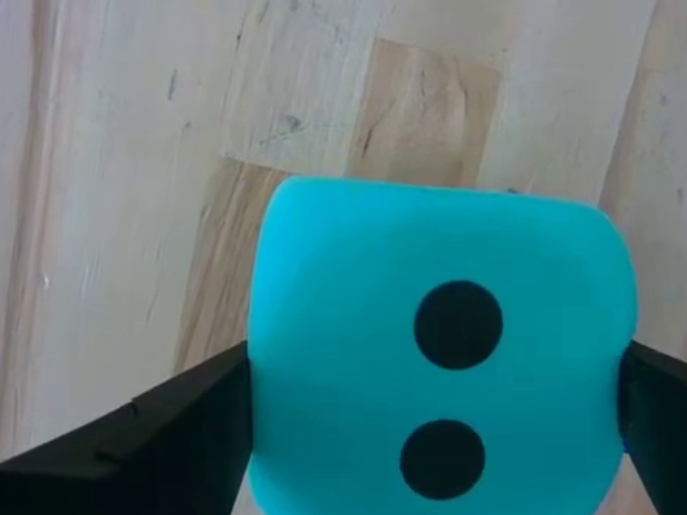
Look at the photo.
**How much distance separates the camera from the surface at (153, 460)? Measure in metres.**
Around 0.067 m

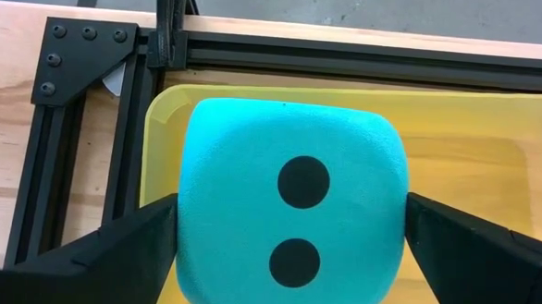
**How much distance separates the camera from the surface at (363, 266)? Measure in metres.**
Around 0.099 m

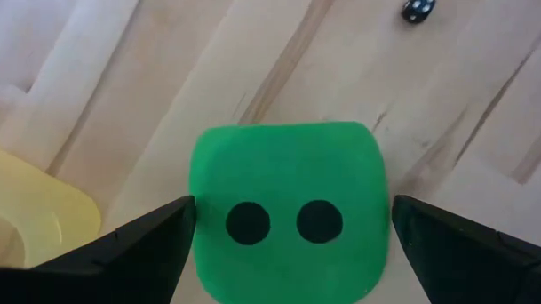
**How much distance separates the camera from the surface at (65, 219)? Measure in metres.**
Around 0.151 m

